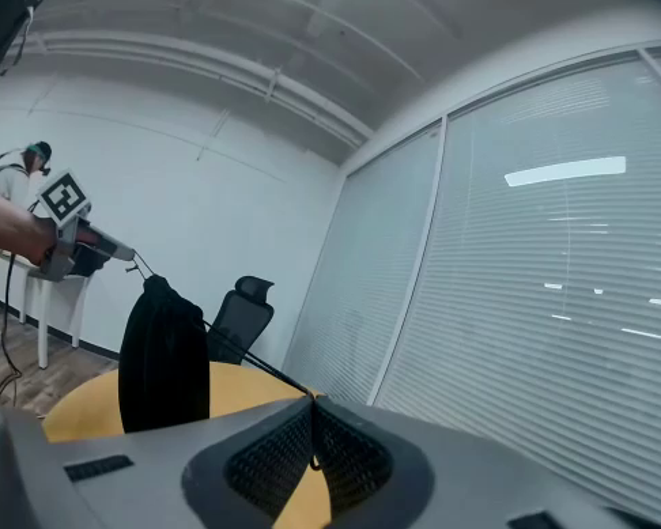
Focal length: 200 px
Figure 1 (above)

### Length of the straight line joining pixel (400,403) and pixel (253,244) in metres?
1.54

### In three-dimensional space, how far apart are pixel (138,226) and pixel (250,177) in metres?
1.04

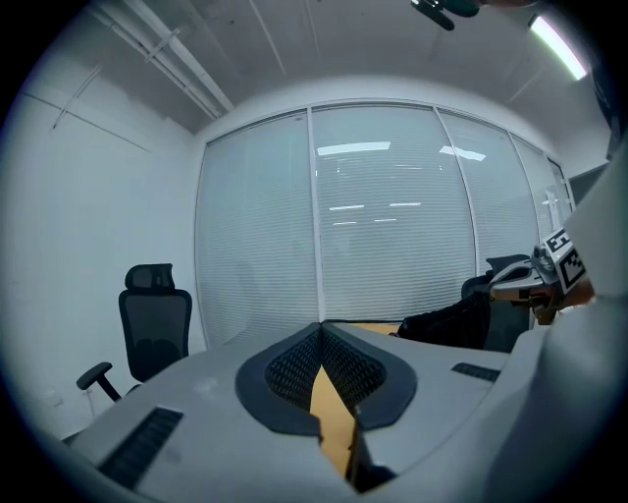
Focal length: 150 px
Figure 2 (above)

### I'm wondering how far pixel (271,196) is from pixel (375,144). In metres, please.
0.80

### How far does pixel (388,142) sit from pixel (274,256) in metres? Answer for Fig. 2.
1.10

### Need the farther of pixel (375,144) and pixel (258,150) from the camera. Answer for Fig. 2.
pixel (258,150)

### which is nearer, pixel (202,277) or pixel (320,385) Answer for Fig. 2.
pixel (320,385)

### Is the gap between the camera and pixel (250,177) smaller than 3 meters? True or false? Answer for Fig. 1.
true

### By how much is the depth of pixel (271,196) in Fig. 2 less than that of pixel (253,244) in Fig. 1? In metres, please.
0.72

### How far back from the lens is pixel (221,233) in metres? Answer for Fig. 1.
1.57

